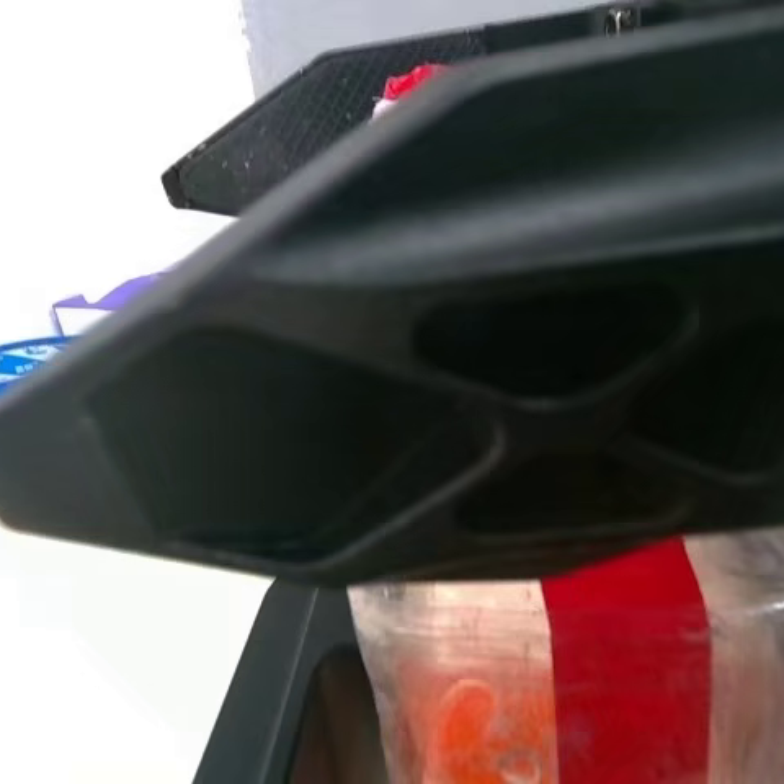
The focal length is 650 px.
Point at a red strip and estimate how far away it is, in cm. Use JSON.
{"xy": [626, 616], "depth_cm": 5.7}
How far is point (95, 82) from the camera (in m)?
0.571
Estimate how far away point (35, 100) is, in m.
0.531
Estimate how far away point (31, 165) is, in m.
0.536
